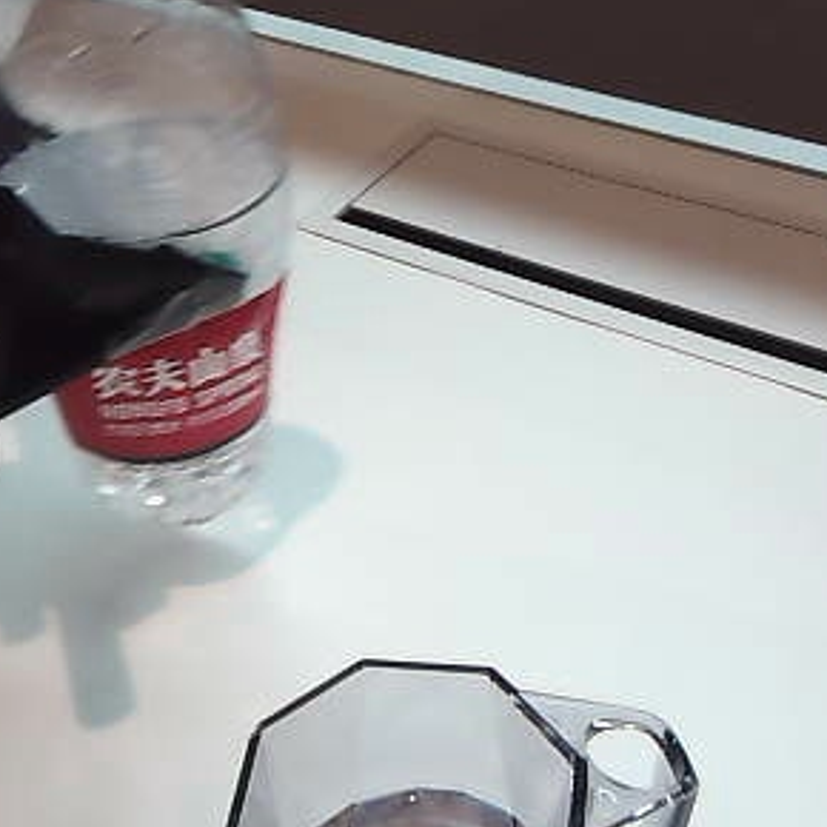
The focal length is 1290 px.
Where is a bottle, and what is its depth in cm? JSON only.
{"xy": [132, 135], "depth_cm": 31.1}
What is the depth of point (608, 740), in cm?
30.4
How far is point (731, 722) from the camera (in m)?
0.423
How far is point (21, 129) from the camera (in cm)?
30.2
